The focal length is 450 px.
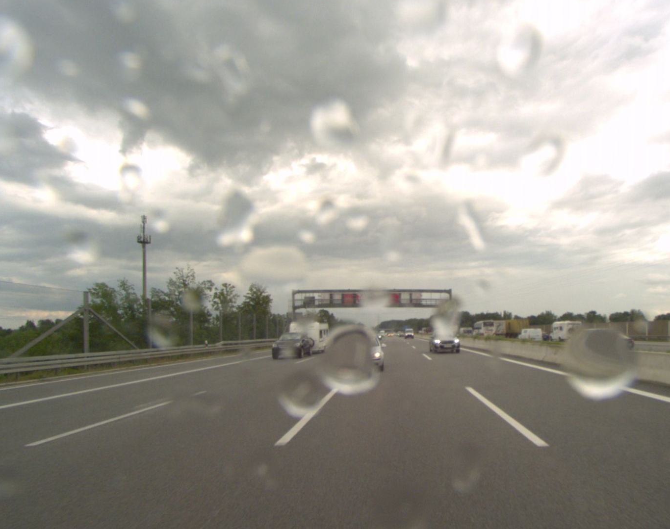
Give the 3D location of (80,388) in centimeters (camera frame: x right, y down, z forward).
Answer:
(-859, 435, 1613)

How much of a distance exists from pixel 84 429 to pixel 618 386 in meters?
12.5

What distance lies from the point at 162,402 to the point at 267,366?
11254 mm

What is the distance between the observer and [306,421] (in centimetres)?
815

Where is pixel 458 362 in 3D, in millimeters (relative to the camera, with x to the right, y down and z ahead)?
(6188, 4796, 21090)

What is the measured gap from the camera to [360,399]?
10646 mm

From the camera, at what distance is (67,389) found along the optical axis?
1601cm

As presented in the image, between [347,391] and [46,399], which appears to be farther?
[46,399]

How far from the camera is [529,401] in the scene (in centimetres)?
926

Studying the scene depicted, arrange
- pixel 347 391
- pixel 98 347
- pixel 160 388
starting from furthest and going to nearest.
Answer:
1. pixel 98 347
2. pixel 160 388
3. pixel 347 391

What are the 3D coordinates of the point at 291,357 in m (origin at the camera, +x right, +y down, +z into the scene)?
(-2.88, 6.49, 30.90)

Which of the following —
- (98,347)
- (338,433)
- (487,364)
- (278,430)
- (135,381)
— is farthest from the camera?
(98,347)

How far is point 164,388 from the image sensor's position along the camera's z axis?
1520 cm

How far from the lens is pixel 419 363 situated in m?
21.3

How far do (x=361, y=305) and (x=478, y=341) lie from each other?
3674 centimetres

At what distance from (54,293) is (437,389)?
18.9m

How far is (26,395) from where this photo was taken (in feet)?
48.2

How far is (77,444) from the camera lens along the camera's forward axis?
291 inches

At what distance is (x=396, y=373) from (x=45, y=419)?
10.6 m

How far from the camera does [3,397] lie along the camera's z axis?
566 inches

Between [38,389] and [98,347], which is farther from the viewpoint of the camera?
[98,347]

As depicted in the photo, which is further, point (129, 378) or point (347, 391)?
point (129, 378)

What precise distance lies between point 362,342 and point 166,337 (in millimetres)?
44954
